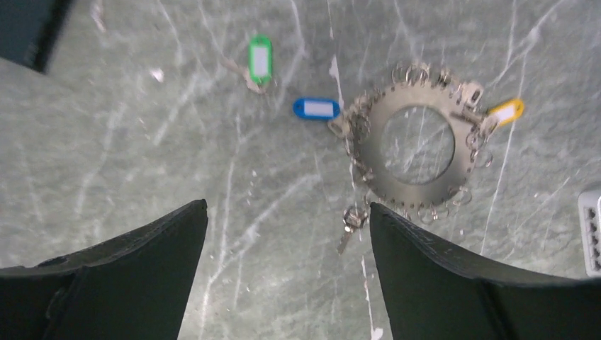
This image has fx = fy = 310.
Where along the depth axis is point (108, 204), counting from the camera?
a. 19.3 centimetres
b. 30.0 centimetres
c. 12.4 centimetres
d. 8.0 centimetres
b
Is point (453, 323) located more distant from the camera compared to point (84, 176)?
a. No
b. Yes
a
Give the depth of point (407, 92) relative to the camera.
a. 32.7 centimetres
b. 51.1 centimetres
a
I'd like the distance from the camera to point (368, 100).
a. 32.3 centimetres
b. 15.0 centimetres
c. 7.0 centimetres
d. 3.2 centimetres
a
At what distance from the camera does point (92, 98) appear?
a. 29.6 centimetres
b. 203.0 centimetres
c. 106.8 centimetres
d. 56.2 centimetres
a
What is the depth value of point (73, 166)?
a. 77.5 centimetres
b. 125.5 centimetres
c. 29.6 centimetres
d. 47.9 centimetres
c
